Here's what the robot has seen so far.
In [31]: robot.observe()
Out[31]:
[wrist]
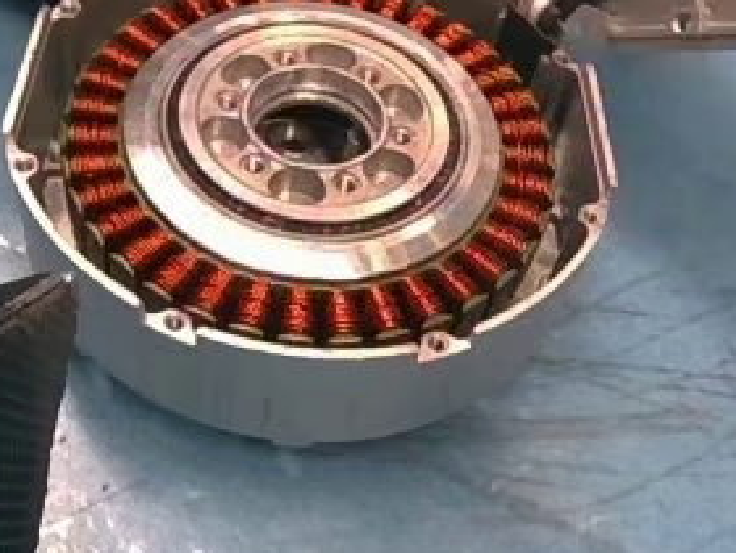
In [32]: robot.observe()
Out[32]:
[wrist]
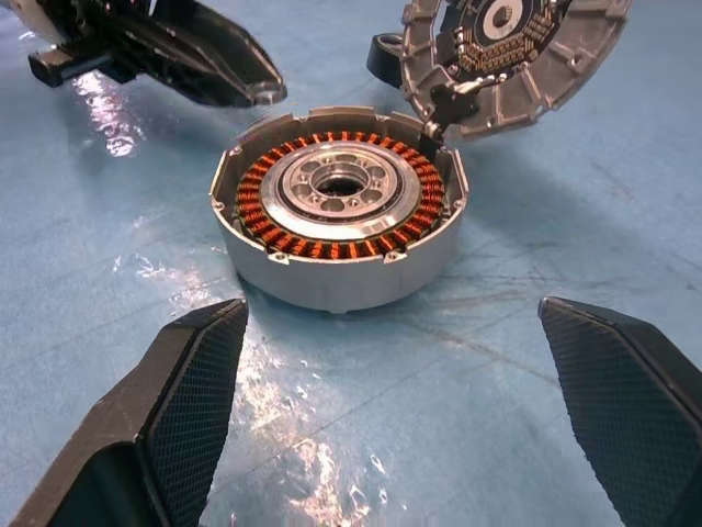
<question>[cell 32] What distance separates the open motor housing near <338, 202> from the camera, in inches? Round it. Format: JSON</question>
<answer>{"estimate_in": 6}</answer>
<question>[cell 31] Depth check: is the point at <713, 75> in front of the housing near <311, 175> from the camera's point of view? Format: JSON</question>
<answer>{"estimate": false}</answer>
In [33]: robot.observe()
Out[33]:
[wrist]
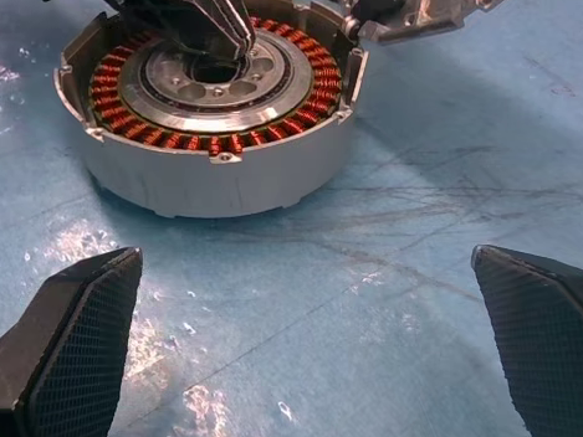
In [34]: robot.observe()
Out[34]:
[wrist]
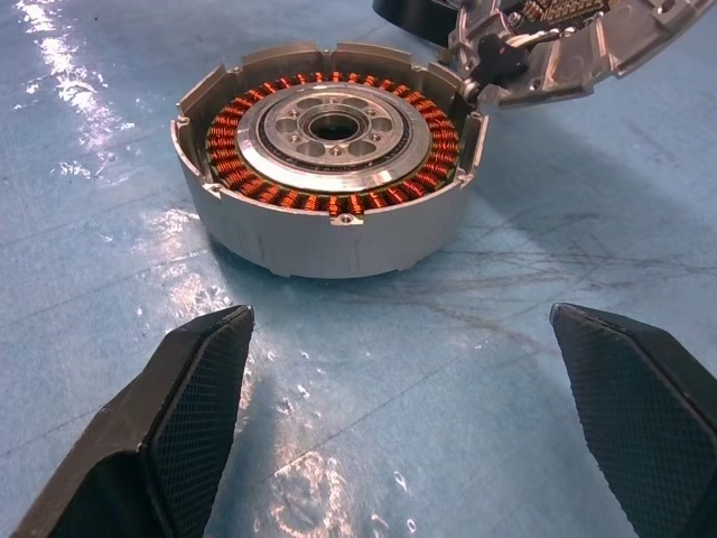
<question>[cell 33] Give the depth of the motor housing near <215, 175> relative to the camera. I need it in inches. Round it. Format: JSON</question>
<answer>{"estimate_in": 5}</answer>
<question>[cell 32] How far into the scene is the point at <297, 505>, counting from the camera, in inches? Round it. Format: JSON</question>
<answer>{"estimate_in": 5}</answer>
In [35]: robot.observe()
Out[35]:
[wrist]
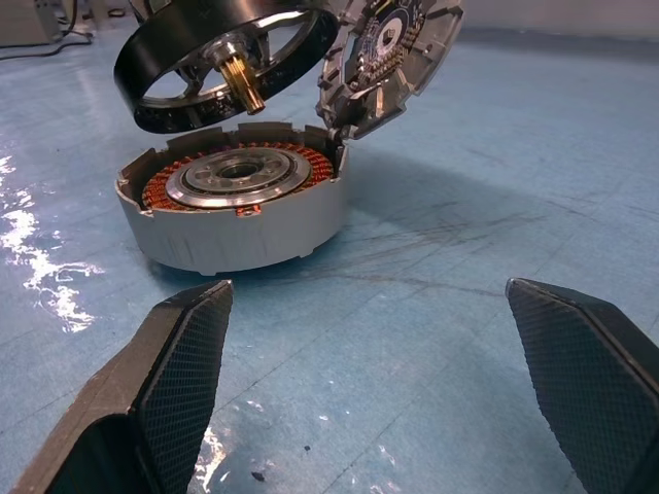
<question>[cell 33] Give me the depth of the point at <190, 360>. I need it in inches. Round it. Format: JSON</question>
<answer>{"estimate_in": 5}</answer>
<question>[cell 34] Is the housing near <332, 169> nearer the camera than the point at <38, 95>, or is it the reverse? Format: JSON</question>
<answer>{"estimate": "housing near <332, 169>"}</answer>
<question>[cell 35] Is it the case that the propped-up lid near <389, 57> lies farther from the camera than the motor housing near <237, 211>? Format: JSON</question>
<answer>{"estimate": true}</answer>
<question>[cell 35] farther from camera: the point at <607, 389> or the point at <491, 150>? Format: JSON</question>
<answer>{"estimate": "point at <491, 150>"}</answer>
